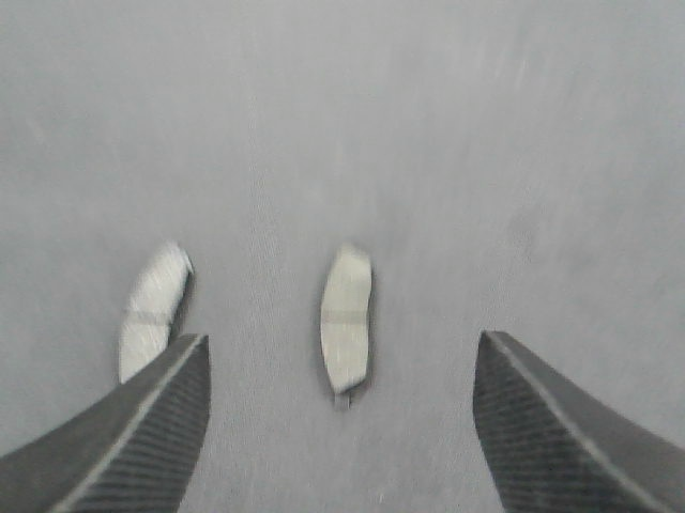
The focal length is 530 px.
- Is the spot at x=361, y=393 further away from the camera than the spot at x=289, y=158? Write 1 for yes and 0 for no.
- 0
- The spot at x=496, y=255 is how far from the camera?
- 39.6 cm from the camera.
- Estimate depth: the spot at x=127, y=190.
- I'd say 43.9 cm.
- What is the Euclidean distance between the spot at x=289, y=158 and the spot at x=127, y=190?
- Straight line: 13.6 cm.
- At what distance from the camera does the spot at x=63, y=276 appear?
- Estimated at 40.6 cm.
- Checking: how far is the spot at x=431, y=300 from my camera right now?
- Approximately 38.2 cm.
